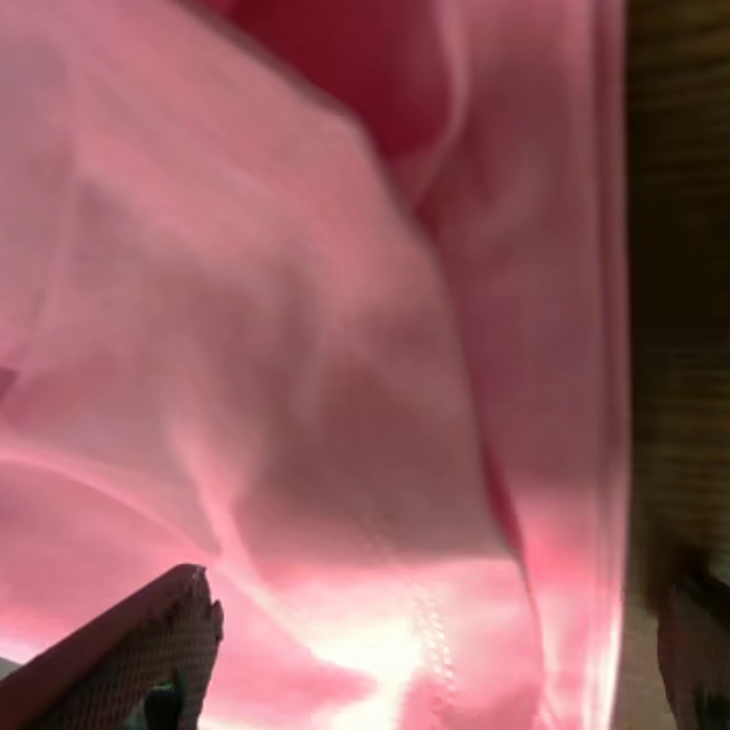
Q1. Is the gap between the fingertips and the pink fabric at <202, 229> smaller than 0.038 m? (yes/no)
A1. no

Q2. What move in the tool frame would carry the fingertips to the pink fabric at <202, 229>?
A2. 0.031 m left, 0.050 m up, 0.015 m forward

